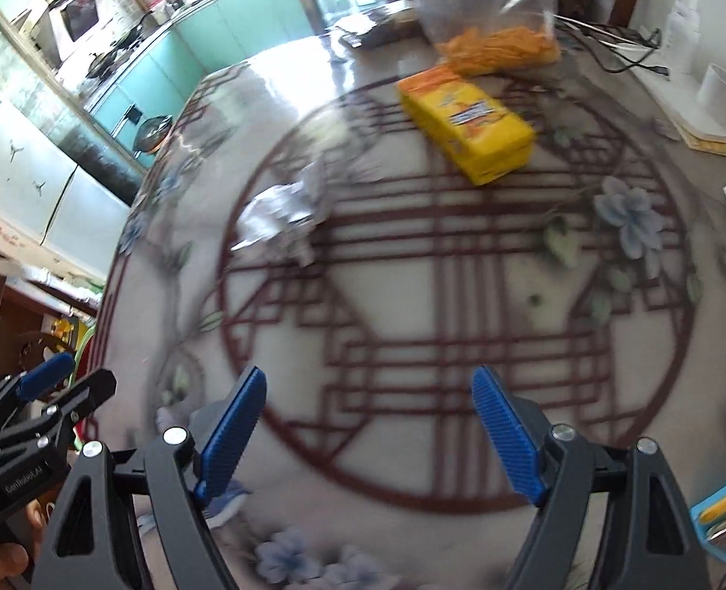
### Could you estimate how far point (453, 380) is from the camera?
It's 19.5cm away.

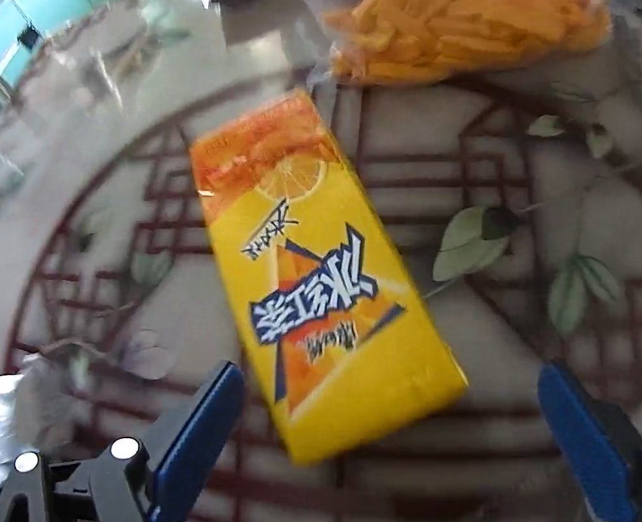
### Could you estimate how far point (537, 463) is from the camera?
It's 11.7cm away.

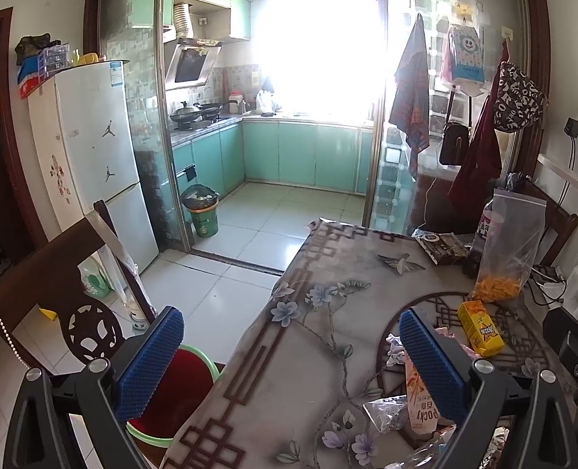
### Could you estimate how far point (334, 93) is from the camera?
It's 267.4cm away.

